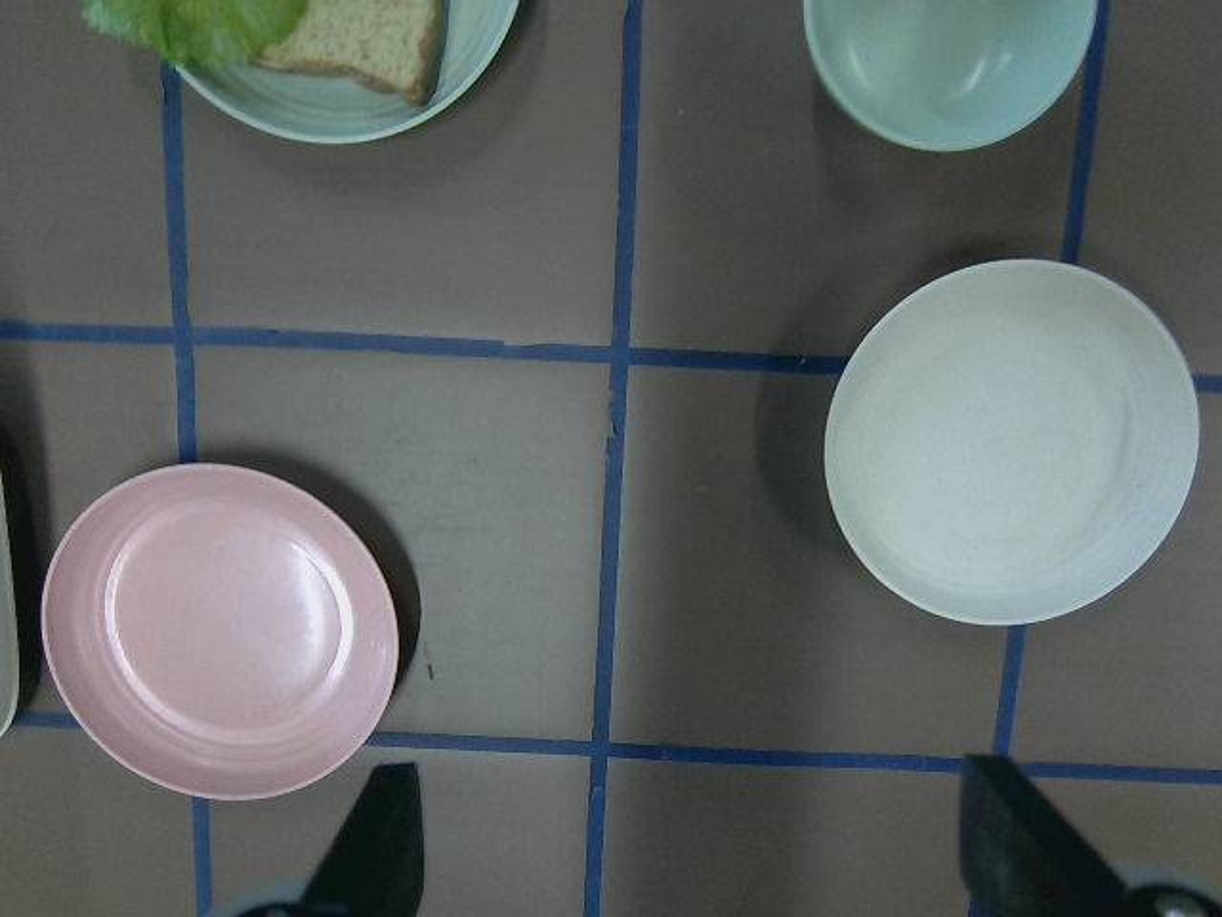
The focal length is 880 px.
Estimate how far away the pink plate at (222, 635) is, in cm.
50.8
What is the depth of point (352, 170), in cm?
47.5
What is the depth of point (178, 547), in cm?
51.3
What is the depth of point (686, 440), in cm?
50.2
